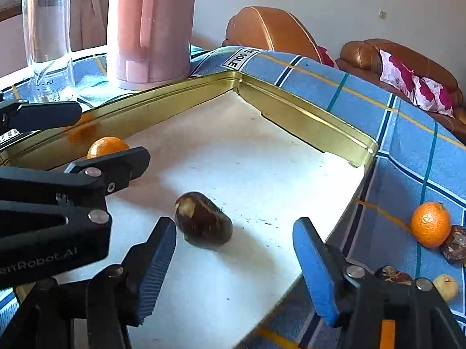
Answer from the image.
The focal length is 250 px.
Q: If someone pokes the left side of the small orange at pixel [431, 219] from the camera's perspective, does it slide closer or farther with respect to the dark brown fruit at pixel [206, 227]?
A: farther
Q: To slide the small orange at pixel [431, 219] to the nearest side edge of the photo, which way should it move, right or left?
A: right
